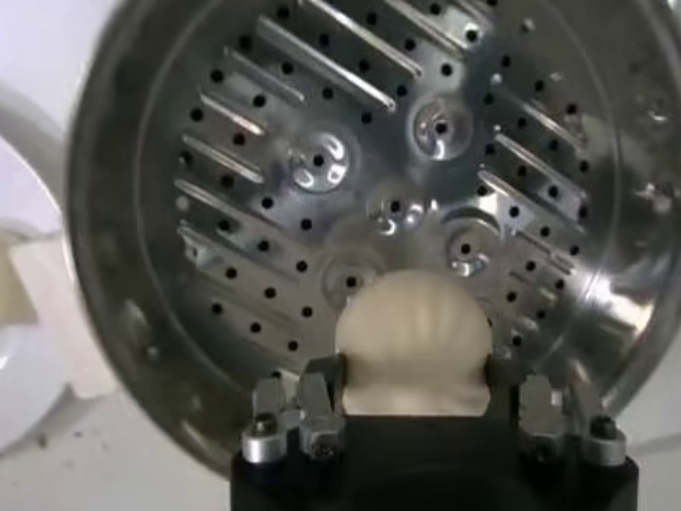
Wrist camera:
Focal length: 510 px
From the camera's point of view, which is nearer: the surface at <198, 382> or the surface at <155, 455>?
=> the surface at <198, 382>
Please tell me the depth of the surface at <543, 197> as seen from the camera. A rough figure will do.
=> 29cm
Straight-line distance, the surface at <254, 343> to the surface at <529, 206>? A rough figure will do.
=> 18cm
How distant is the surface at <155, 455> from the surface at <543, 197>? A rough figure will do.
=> 41cm
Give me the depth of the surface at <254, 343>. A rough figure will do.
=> 30cm
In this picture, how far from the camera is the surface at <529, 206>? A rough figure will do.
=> 29cm
